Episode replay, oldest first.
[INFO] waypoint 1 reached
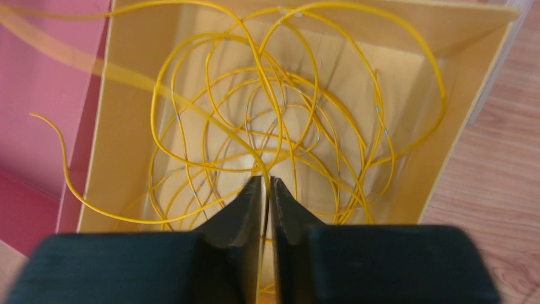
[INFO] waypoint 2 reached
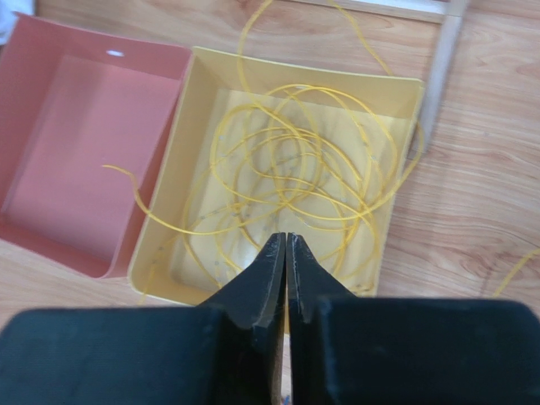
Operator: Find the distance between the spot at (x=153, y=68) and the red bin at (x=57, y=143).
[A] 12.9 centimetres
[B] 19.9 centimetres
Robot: [A] 12.9 centimetres
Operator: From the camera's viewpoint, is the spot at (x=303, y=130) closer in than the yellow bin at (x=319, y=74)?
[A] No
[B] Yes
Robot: [A] No
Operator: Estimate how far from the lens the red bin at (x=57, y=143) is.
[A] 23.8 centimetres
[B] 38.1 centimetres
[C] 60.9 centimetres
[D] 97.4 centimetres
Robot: [B] 38.1 centimetres
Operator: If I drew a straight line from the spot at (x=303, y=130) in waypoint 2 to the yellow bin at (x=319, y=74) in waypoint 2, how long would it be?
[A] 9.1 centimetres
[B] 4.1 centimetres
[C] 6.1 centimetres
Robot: [C] 6.1 centimetres
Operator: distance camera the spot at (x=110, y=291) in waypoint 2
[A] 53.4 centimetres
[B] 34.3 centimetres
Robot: [B] 34.3 centimetres
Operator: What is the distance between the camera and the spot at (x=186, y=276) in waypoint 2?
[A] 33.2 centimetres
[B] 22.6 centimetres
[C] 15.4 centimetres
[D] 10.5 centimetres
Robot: [A] 33.2 centimetres
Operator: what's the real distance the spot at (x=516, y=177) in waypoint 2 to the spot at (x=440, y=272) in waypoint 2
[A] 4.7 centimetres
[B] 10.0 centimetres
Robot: [B] 10.0 centimetres
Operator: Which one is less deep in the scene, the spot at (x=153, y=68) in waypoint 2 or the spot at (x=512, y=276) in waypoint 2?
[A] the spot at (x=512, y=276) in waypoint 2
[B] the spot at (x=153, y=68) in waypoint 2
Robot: [A] the spot at (x=512, y=276) in waypoint 2
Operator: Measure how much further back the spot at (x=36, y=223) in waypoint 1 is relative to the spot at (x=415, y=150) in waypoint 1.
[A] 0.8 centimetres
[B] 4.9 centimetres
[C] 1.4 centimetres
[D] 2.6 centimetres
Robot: [B] 4.9 centimetres
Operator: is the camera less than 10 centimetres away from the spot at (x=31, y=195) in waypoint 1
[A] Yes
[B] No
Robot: [B] No
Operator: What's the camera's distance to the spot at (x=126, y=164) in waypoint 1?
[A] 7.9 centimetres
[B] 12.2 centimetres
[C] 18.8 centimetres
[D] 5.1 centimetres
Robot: [C] 18.8 centimetres
